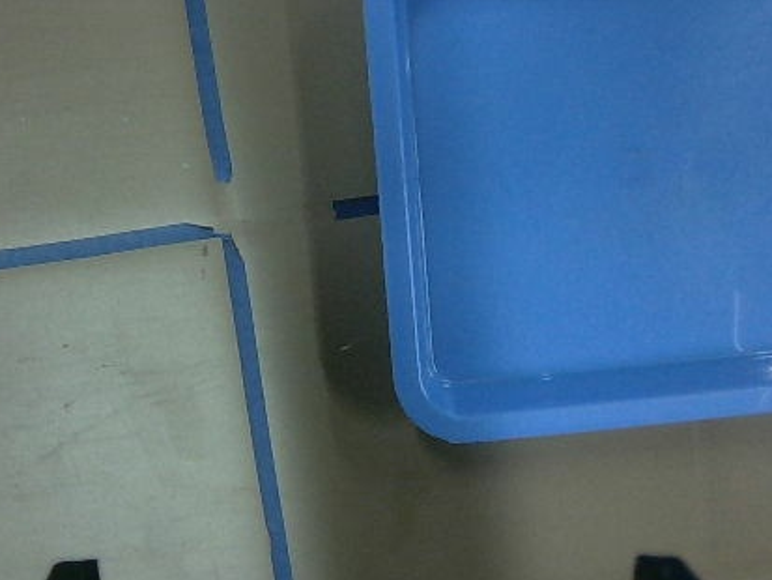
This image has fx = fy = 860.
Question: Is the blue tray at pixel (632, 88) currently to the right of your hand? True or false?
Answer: true

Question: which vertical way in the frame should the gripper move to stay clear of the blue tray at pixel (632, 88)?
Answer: down

